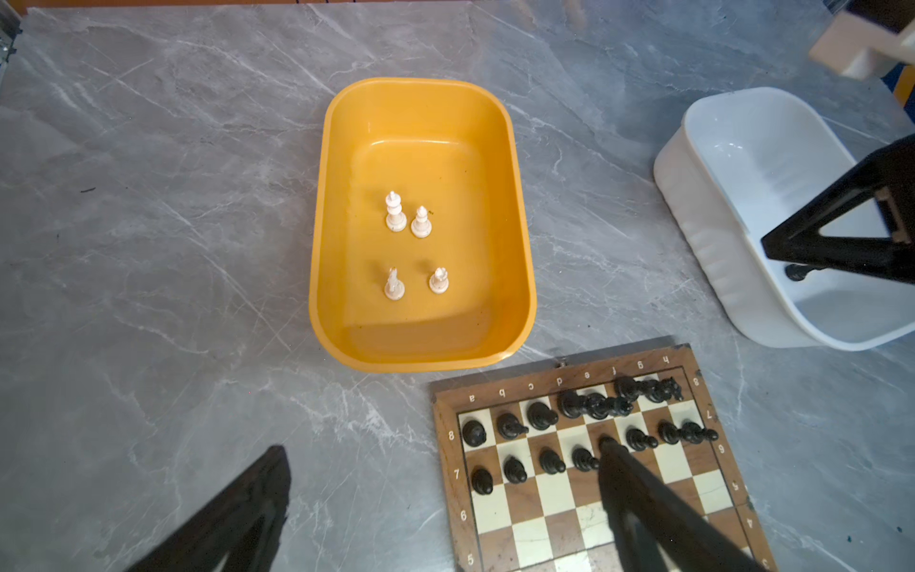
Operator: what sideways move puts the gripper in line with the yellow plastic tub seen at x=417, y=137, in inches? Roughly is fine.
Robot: 1 in left
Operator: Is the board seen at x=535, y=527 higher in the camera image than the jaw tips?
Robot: no
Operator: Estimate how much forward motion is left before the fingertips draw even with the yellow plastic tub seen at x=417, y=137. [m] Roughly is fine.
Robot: roughly 0.31 m
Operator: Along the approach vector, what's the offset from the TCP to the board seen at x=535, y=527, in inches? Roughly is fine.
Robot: roughly 3 in
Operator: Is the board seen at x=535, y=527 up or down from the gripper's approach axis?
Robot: down
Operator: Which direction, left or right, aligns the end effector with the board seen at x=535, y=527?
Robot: right
